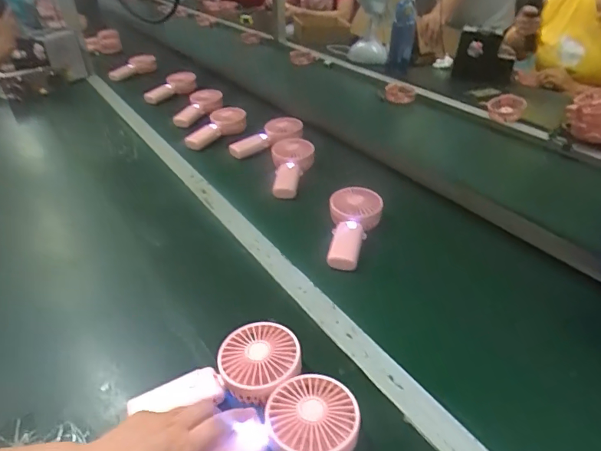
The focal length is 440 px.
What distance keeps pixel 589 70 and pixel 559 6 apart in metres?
0.238

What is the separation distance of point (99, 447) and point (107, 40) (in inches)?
66.02

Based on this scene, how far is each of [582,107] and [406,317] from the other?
2.287ft

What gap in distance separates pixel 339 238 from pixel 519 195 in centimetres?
68.0

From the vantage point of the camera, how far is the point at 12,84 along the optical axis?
4.098ft

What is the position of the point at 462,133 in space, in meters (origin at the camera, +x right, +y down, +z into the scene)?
(0.446, -0.252, 1.211)

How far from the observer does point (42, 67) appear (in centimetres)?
123.1

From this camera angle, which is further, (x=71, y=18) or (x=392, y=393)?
(x=71, y=18)

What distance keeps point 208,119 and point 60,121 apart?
41.2 centimetres

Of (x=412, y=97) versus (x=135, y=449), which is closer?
(x=135, y=449)

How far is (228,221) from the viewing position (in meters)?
0.758

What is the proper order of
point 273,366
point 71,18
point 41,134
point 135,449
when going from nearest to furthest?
point 135,449 → point 273,366 → point 41,134 → point 71,18

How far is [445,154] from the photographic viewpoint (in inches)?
50.15

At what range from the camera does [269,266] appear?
2.145 ft

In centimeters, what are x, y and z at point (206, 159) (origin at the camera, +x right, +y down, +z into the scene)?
(-22.4, -15.8, 105.1)

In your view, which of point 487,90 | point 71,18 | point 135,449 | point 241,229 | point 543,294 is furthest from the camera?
point 71,18

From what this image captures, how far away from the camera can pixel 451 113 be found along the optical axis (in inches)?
47.39

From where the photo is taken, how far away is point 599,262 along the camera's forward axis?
2.162 ft

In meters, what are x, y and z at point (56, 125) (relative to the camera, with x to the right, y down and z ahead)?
(-0.636, -0.261, 1.147)

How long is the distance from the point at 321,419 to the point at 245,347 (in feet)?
0.364

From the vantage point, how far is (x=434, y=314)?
0.614 metres

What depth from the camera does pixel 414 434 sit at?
445 mm

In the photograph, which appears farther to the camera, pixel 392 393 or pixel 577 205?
pixel 577 205
